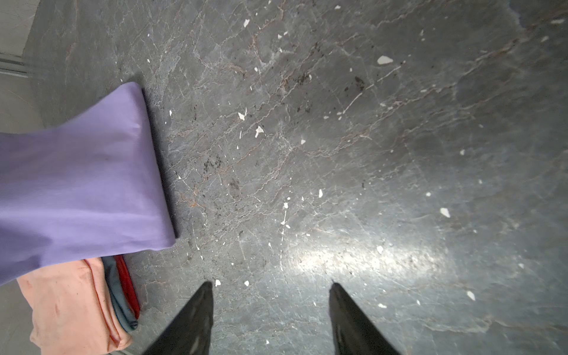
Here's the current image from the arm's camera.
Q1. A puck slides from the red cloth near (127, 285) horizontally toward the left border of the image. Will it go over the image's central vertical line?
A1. no

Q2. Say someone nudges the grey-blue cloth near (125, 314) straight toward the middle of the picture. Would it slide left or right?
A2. right

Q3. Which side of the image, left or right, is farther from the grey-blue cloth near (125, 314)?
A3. right

